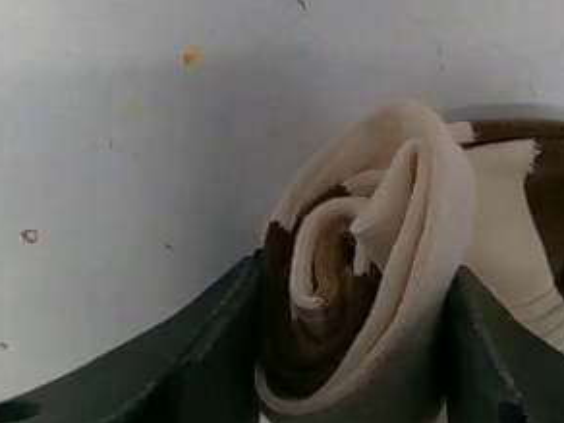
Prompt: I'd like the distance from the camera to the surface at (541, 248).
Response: Along the camera's viewing axis, the surface at (541, 248) is 16.3 cm out.

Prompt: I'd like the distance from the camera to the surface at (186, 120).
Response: Along the camera's viewing axis, the surface at (186, 120) is 14.4 cm out.

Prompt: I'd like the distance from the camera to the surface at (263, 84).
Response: Along the camera's viewing axis, the surface at (263, 84) is 14.5 cm out.

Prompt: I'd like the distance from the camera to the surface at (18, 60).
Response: Along the camera's viewing axis, the surface at (18, 60) is 13.1 cm out.

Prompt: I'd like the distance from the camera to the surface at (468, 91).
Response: Along the camera's viewing axis, the surface at (468, 91) is 15.9 cm out.

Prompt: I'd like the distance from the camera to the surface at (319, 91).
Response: Along the camera's viewing axis, the surface at (319, 91) is 14.9 cm out.

